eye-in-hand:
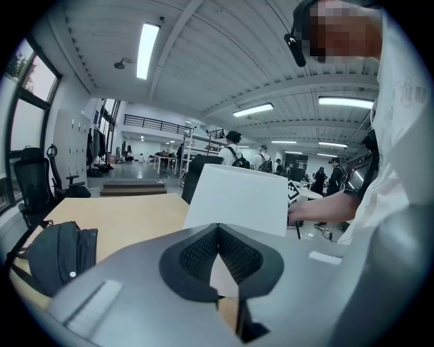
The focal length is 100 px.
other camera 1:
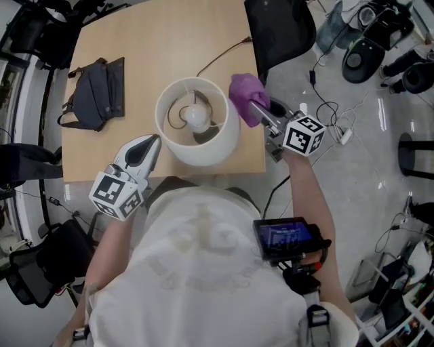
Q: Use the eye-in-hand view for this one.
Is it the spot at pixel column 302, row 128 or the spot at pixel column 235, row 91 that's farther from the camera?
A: spot at pixel column 302, row 128
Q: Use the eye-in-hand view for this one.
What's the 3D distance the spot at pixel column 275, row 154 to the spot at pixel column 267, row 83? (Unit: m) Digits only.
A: 3.07
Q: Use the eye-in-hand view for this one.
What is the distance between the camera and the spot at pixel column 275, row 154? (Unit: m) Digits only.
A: 4.04
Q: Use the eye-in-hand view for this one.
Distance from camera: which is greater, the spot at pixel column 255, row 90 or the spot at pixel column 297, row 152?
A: spot at pixel column 297, row 152
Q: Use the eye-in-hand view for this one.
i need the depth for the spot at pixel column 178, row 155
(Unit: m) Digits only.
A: 4.15
